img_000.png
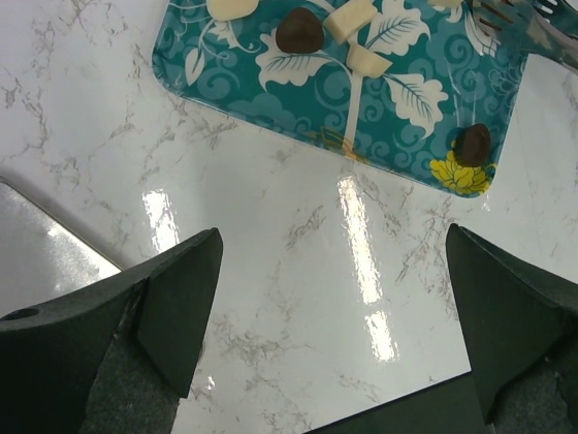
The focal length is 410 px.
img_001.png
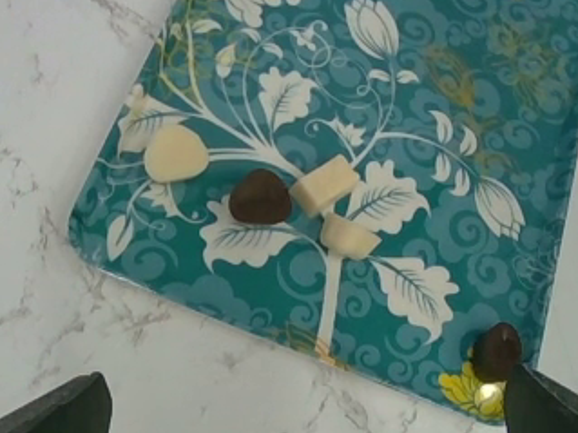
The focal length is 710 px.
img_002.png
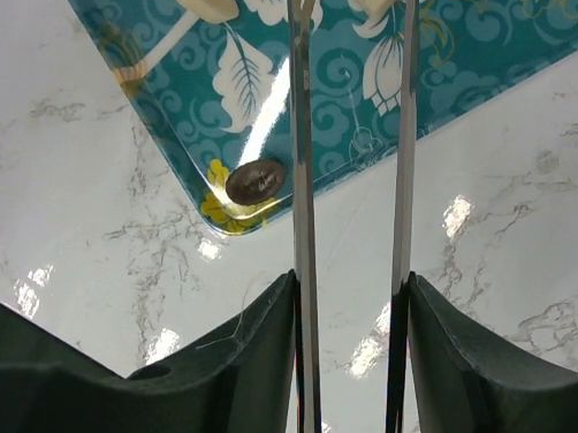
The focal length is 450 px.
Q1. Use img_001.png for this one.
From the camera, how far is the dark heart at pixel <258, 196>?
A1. Looks like 37.1 centimetres.

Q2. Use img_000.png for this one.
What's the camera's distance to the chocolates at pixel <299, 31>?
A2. Its depth is about 27.2 centimetres.

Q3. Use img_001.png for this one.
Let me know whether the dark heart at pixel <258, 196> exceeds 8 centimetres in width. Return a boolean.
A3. false

